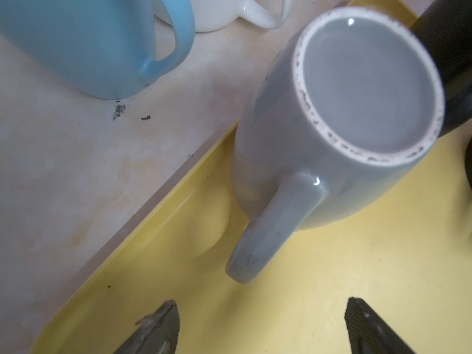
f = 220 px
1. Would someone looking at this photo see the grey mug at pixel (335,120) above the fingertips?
yes
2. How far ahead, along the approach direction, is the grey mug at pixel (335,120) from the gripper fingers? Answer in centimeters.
0.6 cm
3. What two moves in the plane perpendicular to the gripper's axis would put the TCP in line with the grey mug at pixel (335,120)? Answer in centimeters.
2.2 cm to the right / 7.5 cm up
